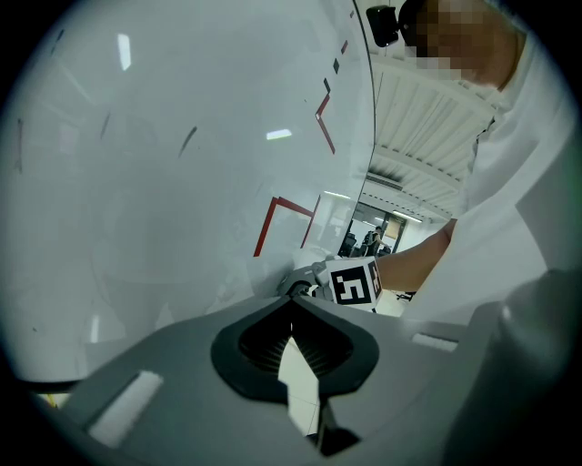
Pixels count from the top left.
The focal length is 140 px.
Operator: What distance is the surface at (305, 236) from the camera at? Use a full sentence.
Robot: The distance from the camera to the surface at (305, 236) comes out to 0.294 meters.
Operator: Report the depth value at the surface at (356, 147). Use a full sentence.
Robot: From the lens, the surface at (356, 147) is about 0.410 meters away.
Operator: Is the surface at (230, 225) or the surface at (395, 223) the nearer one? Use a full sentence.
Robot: From the camera's viewpoint, the closer of the surface at (230, 225) and the surface at (395, 223) is the surface at (230, 225).
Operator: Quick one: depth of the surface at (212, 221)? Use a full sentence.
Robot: The range from the camera to the surface at (212, 221) is 0.107 meters.
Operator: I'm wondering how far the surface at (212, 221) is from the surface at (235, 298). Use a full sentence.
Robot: A string stretched from the surface at (235, 298) to the surface at (212, 221) would measure 0.119 meters.
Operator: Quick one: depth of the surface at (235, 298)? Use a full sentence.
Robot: The surface at (235, 298) sits 0.169 meters from the camera.
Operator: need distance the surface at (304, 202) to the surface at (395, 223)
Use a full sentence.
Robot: distance from the surface at (304, 202) to the surface at (395, 223) is roughly 5.659 meters
